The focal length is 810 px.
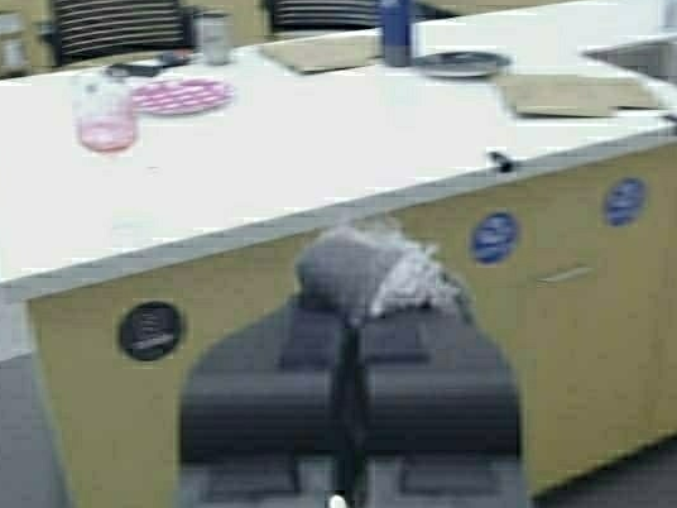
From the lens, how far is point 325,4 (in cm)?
277.6

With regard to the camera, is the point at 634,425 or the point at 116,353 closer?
the point at 116,353

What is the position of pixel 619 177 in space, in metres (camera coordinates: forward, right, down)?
(1.338, 0.473, -0.129)

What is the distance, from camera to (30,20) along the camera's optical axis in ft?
13.788

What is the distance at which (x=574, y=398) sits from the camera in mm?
1546

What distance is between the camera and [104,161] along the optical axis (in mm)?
1256

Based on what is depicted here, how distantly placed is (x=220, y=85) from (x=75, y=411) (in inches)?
28.70

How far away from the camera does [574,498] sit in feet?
5.497

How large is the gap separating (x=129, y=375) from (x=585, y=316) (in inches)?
31.90

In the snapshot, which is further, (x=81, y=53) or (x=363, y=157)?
(x=81, y=53)

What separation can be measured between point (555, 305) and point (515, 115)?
339mm

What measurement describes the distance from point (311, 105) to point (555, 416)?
74.9 centimetres

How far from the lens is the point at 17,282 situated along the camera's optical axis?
95.4 centimetres

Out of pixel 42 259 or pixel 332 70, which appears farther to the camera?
pixel 332 70

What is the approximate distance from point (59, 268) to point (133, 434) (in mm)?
287

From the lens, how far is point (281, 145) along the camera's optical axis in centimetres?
129.4

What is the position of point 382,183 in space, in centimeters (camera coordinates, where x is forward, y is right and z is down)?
(115.0, 6.1, -10.0)

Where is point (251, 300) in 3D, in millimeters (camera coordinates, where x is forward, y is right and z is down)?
(1129, -119, 63)

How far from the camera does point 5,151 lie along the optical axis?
1.318 metres

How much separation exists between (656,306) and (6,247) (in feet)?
3.758

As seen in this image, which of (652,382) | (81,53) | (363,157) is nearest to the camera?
(363,157)

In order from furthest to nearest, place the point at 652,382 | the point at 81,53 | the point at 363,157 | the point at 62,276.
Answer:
the point at 81,53 → the point at 652,382 → the point at 363,157 → the point at 62,276

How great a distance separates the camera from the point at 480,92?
4.924 feet
